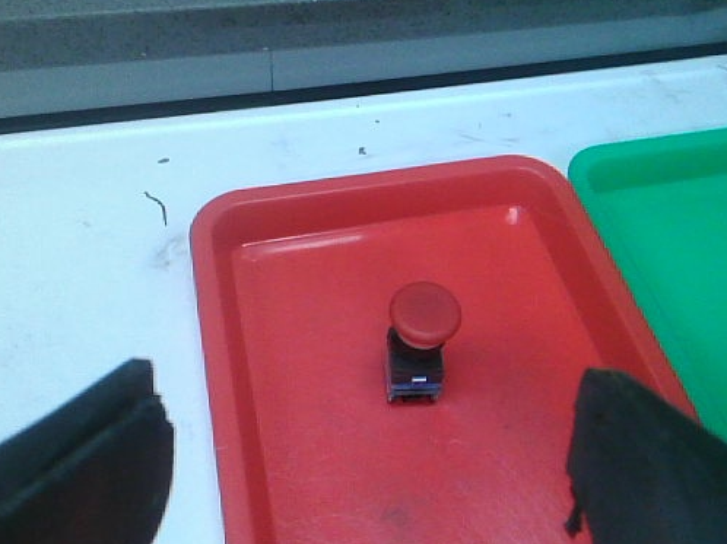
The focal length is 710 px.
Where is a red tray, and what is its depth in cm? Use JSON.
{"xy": [377, 515], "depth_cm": 37.8}
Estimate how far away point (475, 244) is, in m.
0.499
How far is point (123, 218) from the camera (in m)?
0.491
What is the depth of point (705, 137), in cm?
54.5
